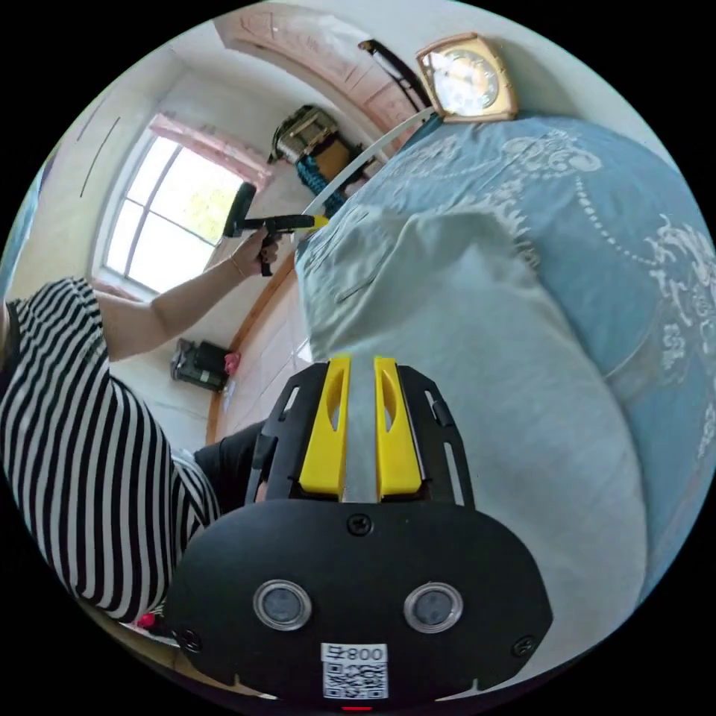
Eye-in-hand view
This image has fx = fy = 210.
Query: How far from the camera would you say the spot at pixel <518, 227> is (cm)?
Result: 19.1 centimeters
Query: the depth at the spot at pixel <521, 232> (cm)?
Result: 18.8 centimeters
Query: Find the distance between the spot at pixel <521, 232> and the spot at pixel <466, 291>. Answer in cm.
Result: 13.0 centimeters
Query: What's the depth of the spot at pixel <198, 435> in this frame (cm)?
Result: 252.8 centimeters
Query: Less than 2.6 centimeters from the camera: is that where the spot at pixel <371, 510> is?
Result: nope
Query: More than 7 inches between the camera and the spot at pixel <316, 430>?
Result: nope
